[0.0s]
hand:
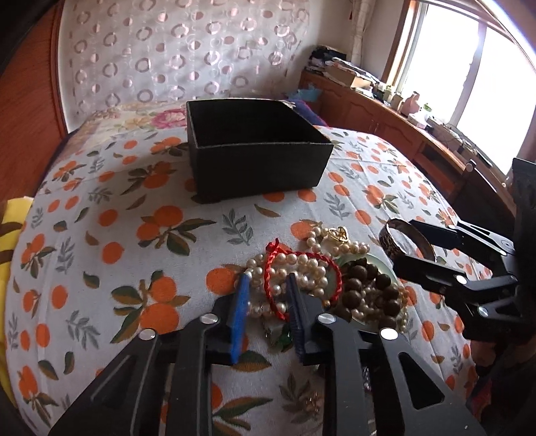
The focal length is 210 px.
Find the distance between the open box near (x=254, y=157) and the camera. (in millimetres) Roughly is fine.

158 mm

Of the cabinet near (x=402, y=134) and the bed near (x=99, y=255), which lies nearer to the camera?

the bed

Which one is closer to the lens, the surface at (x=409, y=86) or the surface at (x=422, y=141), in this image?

the surface at (x=422, y=141)

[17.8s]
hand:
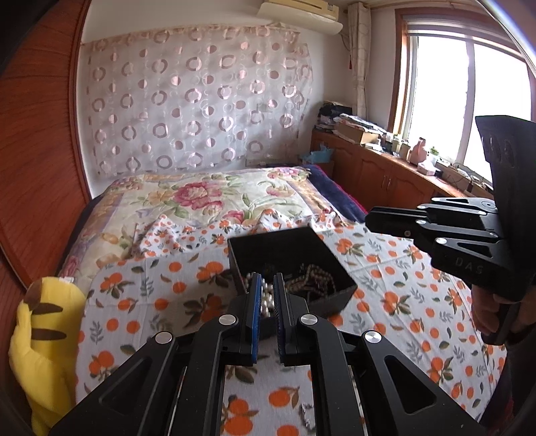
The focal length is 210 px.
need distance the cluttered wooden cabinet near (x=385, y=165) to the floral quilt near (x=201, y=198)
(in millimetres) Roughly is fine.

1323 mm

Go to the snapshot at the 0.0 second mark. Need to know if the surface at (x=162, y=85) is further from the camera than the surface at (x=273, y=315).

yes

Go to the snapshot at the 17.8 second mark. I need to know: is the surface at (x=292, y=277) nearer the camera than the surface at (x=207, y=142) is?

yes

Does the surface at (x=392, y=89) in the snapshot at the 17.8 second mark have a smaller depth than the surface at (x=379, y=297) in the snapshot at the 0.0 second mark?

no

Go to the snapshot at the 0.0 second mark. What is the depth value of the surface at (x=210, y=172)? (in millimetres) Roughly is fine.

154 mm

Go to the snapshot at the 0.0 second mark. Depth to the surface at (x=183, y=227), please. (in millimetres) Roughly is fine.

158 mm

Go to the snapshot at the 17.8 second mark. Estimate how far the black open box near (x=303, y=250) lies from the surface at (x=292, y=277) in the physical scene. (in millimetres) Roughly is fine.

50 mm

